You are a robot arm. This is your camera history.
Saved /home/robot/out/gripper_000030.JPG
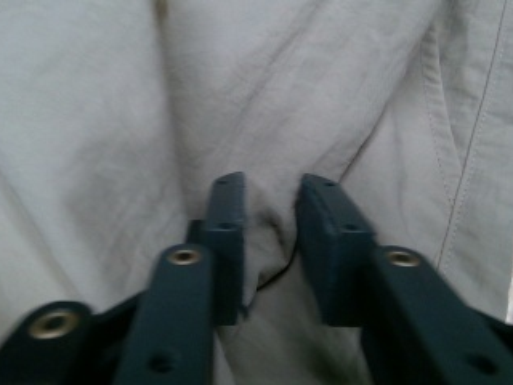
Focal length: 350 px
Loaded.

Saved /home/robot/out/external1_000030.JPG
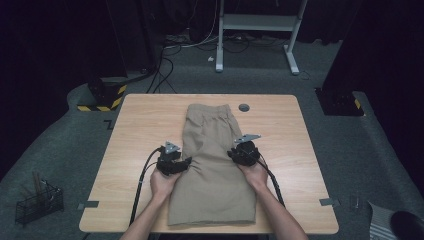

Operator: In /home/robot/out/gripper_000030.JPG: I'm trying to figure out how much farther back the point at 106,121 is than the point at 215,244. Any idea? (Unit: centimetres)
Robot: roughly 4.0 cm
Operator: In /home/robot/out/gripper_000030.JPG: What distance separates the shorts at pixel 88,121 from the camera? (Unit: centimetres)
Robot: roughly 11.4 cm
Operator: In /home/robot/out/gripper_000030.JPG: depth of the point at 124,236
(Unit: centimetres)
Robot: roughly 9.9 cm
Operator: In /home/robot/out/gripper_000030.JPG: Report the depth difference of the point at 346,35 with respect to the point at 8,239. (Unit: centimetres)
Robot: roughly 2.8 cm
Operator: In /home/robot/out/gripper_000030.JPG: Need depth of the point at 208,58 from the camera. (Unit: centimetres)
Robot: roughly 12.8 cm
